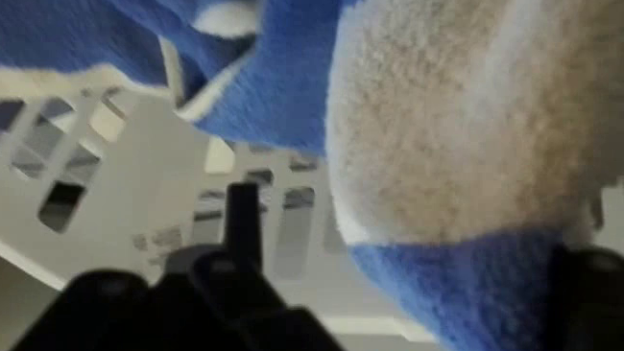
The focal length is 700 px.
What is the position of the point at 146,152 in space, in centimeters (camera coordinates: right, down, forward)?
(-12.2, -1.6, 50.7)

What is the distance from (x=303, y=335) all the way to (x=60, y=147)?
0.41 m

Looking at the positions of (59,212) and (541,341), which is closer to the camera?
(541,341)

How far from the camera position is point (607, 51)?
4.58 inches

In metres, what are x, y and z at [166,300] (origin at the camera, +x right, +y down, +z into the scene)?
(-0.025, 0.022, 0.122)

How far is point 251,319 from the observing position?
10.3 cm

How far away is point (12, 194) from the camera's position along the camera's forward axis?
431 mm

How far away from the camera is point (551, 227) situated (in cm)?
12.9

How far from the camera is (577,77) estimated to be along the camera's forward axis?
0.387 feet

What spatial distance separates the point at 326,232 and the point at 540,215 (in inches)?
12.21

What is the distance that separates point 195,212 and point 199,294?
369 mm

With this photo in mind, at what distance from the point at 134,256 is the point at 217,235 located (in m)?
0.06

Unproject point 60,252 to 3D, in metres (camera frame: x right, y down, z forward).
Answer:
(-0.163, 0.050, 0.447)

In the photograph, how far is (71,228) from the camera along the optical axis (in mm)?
462

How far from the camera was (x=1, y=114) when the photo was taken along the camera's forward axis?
43.8 cm

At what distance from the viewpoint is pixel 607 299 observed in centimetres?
11.6

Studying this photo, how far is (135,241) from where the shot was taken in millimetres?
480

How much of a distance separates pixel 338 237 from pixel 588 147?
12.28 inches

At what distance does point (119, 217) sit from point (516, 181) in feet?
1.30
